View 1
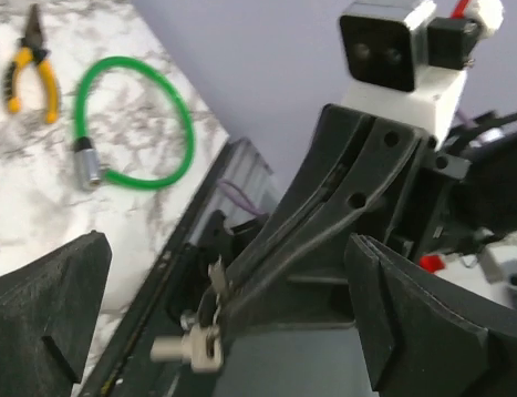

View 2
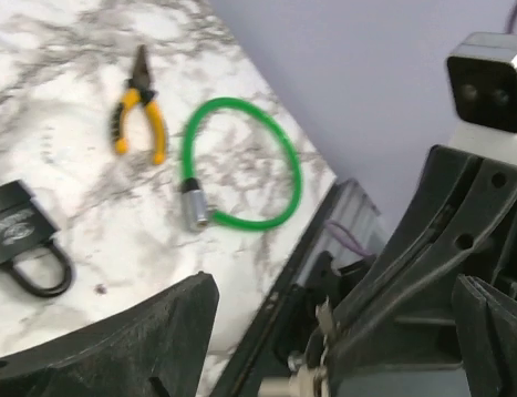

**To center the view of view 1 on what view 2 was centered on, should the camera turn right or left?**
left

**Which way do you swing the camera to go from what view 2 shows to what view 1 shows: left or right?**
right

